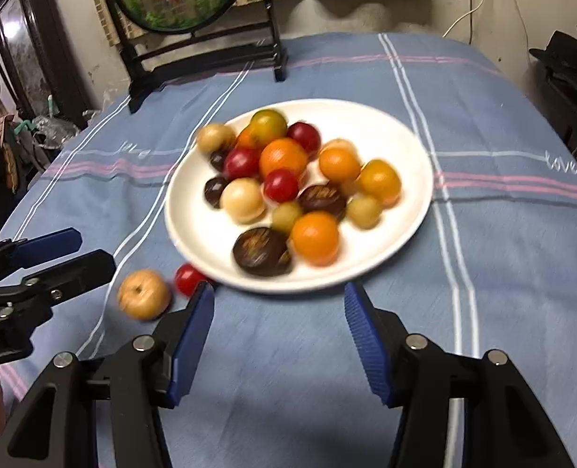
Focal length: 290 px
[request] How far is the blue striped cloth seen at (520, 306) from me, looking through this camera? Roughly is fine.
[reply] The camera is 0.16 metres from the blue striped cloth seen at (520, 306).
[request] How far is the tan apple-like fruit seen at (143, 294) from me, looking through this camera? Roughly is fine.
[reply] The camera is 0.21 metres from the tan apple-like fruit seen at (143, 294).
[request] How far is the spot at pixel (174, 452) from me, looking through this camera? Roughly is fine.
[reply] The camera is 0.15 metres from the spot at pixel (174, 452).
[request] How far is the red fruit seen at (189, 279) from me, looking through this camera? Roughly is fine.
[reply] The camera is 0.22 metres from the red fruit seen at (189, 279).
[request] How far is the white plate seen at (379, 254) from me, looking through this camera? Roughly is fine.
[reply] The camera is 0.19 metres from the white plate seen at (379, 254).
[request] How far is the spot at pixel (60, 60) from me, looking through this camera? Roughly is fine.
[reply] The camera is 1.00 metres from the spot at pixel (60, 60).
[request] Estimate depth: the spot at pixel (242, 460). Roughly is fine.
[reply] The spot at pixel (242, 460) sits about 0.14 metres away.
